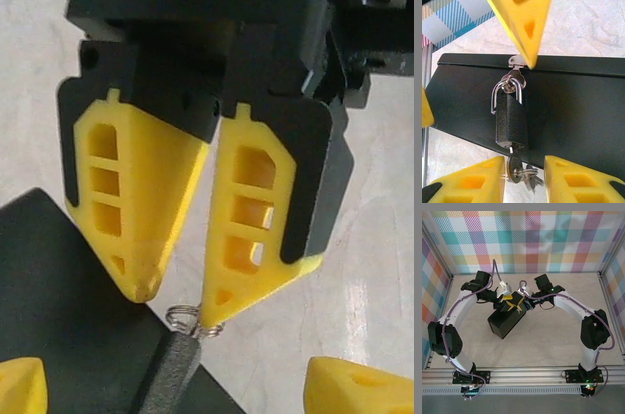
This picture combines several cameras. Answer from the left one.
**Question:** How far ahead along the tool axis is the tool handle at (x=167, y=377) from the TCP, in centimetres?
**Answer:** 3.0cm in the pointing direction.

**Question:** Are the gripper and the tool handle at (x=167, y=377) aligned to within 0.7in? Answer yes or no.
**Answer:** no

